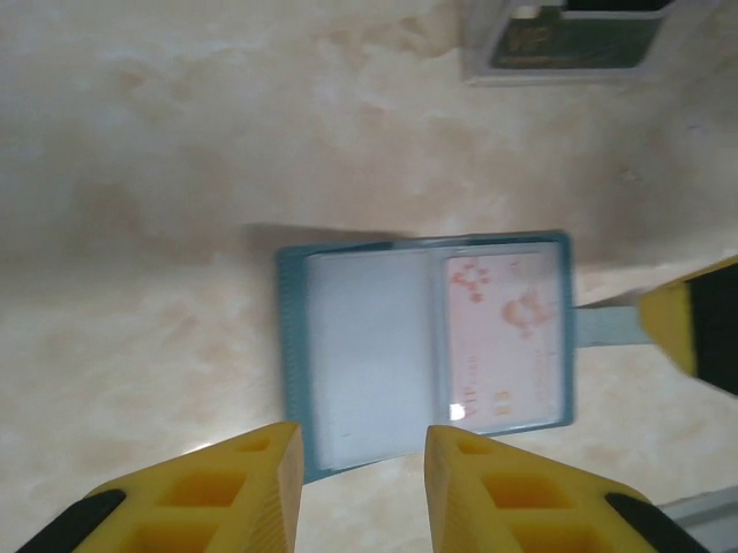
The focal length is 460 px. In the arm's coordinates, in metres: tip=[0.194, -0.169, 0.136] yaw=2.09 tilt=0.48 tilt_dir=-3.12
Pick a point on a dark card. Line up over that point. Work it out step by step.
Dark card: at (565, 39)
Spot straight below the gripper: (306, 352)
Gap right in the image ≈ 0.122 m
Gap up in the image ≈ 0.145 m
Image right, in the arm's axes = (cos(yaw), sin(yaw)) = (cos(2.09), sin(2.09)) = (-0.496, 0.868)
Image up, in the arm's axes = (-sin(yaw), cos(yaw)) = (-0.868, -0.496)
Move = gap right · image right + gap up · image up = 0.122 · (-0.496, 0.868) + 0.145 · (-0.868, -0.496) = (-0.186, 0.034) m
Goal = tip + move = (0.194, -0.169) + (-0.186, 0.034) = (0.008, -0.135) m
Distance to move = √((-0.186)² + 0.034²) = 0.189 m
Lined up before the move (within 0.02 m)? 0.189 ≥ 0.02, so no
